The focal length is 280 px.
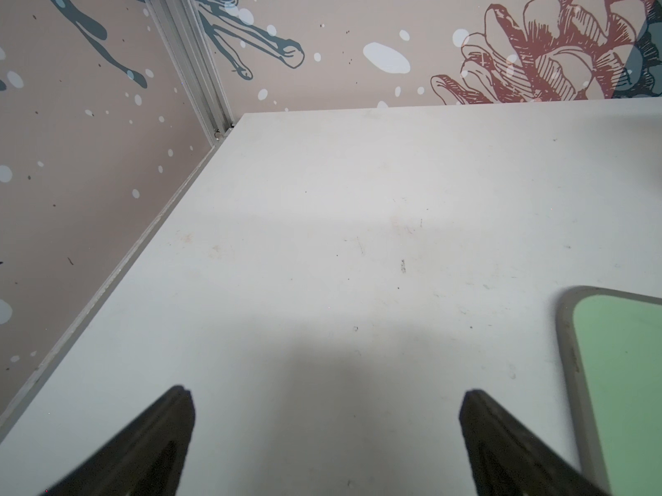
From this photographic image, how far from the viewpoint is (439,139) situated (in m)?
0.334

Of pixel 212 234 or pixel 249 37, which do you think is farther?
pixel 249 37

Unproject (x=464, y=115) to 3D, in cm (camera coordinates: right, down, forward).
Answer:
(17.6, -16.3, 36.3)

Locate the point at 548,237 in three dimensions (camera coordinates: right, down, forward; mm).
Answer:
(169, -8, 216)

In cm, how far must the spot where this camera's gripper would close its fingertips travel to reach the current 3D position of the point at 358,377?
8.0

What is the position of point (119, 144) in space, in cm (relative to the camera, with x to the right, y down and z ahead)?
(-24.1, -11.1, 31.4)

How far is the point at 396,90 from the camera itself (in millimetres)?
387

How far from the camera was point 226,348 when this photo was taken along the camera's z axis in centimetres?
19.3

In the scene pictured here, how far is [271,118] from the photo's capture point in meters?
0.428

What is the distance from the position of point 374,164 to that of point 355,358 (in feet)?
0.682

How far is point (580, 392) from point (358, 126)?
1.108ft

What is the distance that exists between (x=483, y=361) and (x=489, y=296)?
0.145ft

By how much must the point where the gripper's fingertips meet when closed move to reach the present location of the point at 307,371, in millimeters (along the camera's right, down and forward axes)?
(-15, 24, 80)

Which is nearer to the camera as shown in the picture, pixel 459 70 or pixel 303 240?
pixel 303 240

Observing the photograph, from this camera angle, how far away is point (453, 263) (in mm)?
212

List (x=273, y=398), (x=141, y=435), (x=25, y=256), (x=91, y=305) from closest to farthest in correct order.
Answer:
(x=141, y=435)
(x=273, y=398)
(x=25, y=256)
(x=91, y=305)

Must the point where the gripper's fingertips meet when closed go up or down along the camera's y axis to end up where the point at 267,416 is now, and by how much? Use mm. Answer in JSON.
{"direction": "down", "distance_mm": 43}

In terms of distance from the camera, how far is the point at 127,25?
0.315 meters

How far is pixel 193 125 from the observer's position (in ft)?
1.369

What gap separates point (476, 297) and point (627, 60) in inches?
14.33

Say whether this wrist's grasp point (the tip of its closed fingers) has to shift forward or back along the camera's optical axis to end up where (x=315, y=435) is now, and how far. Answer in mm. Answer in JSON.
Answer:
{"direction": "forward", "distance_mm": 58}

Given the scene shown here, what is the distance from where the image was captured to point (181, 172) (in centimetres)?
40.2

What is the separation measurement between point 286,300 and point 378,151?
0.209 m

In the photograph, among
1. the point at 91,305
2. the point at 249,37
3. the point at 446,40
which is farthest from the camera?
the point at 249,37

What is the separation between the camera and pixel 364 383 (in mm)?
167

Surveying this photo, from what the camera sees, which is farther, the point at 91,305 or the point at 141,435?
the point at 91,305

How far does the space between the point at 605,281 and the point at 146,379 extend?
316 mm
